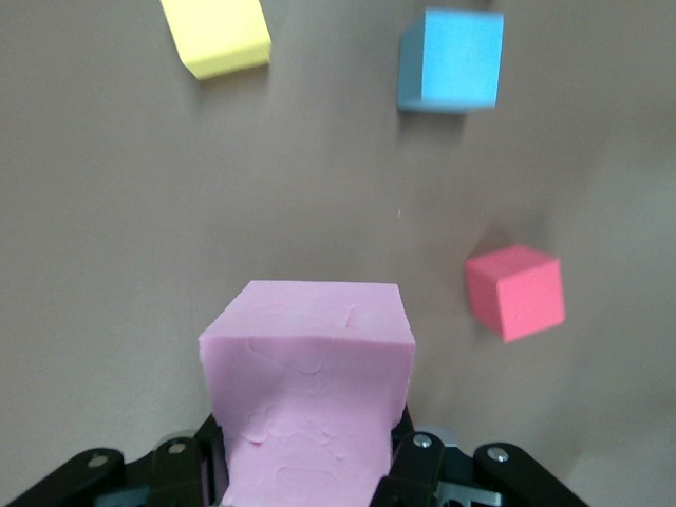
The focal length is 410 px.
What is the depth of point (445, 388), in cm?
43.2
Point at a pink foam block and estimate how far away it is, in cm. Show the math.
Pixel: (308, 359)
Opposite edges: (210, 393), (406, 393)
Span in pixels = 406 - 210 = 196 px
Actual span: about 5.7 cm
Depth = focal length * actual span / span in pixels = 410 * 5.7 / 196 = 11.9 cm
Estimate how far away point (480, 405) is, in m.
0.445
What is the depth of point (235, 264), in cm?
36.1
